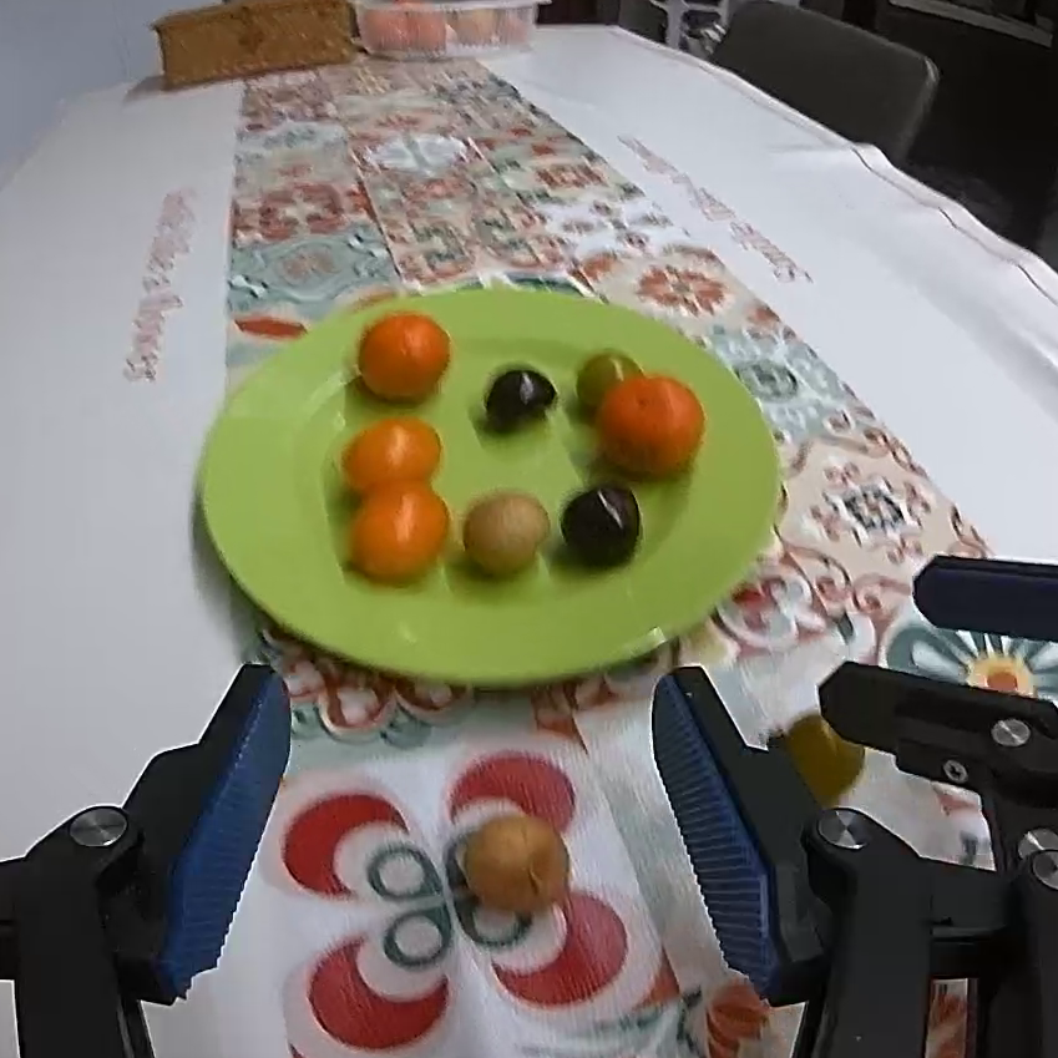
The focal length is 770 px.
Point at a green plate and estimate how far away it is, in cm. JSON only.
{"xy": [276, 501], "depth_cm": 27.2}
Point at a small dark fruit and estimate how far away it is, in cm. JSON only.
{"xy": [601, 524], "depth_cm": 24.8}
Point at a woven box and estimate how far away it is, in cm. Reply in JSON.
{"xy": [295, 29], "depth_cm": 84.2}
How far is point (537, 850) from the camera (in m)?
0.171
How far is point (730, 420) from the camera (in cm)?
29.4
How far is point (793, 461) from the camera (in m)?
0.304
